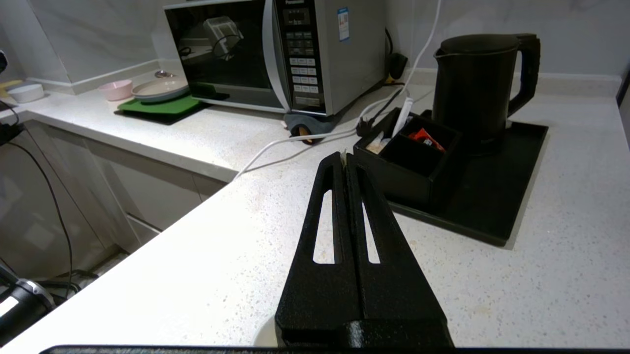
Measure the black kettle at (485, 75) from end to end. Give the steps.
Real span ~ 19.5 cm
Edge pixels: (483, 153), (487, 34)
Apparent span = sqrt((487 - 483)**2 + (153 - 34)**2) = 119 px
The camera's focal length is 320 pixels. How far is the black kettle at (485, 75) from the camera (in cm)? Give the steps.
Depth = focal length * real span / apparent span = 320 * 19.5 / 119 = 52.4 cm
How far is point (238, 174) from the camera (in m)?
0.614
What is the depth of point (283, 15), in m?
0.640
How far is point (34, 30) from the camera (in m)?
1.183
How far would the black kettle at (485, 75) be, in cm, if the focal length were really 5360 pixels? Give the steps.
Depth = focal length * real span / apparent span = 5360 * 19.5 / 119 = 878.3 cm
